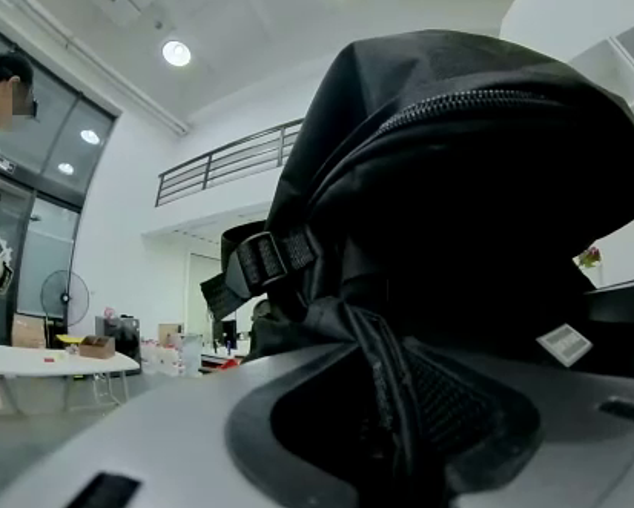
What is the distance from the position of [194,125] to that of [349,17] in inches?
144.86

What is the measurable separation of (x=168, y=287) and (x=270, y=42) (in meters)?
4.740

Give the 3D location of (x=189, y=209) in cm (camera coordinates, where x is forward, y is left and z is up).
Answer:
(352.1, 200.1, 64.7)

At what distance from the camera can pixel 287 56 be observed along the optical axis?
3.334 m

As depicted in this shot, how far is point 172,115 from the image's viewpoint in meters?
3.977

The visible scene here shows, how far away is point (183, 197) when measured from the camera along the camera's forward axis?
3.638 m

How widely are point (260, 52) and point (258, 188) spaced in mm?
2715

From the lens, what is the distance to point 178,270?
176.28 inches

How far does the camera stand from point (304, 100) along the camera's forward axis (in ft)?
11.063

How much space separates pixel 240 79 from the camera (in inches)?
146.42

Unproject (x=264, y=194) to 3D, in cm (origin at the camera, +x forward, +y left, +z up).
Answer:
(296.7, 68.5, 75.4)

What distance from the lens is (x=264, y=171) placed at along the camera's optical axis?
3.032 meters

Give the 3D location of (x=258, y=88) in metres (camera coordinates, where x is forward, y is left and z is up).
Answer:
(3.790, 1.239, 3.027)

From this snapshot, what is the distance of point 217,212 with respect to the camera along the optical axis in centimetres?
325.8

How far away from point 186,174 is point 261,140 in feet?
5.283

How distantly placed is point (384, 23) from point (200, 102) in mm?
3784

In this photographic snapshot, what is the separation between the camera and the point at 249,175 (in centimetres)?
313.2
